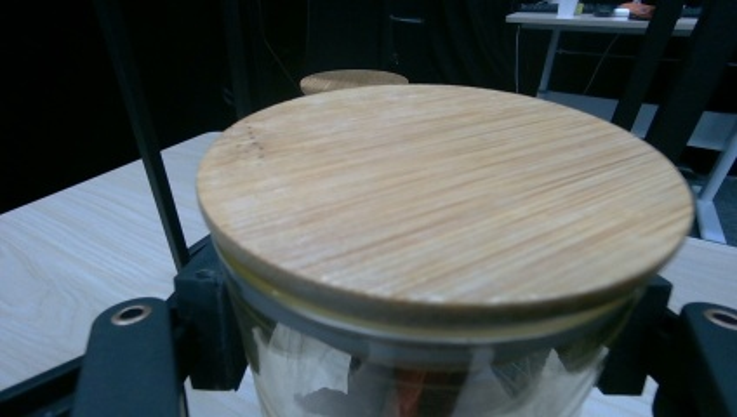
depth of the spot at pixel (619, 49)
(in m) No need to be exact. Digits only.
1.62
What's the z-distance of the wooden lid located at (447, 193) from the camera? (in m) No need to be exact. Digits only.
0.06
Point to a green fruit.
not found
